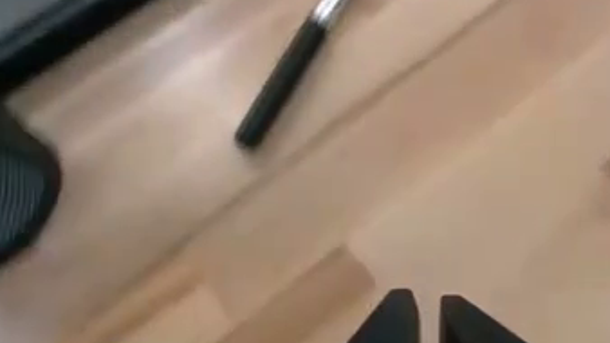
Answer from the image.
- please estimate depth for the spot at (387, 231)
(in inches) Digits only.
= 8.9
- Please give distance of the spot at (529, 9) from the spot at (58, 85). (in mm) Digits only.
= 234
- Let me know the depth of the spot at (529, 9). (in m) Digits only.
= 0.268
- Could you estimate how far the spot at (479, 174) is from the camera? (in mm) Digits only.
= 230
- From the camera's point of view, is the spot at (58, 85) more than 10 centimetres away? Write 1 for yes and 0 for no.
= 1
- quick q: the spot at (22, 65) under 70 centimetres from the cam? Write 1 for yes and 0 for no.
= 1
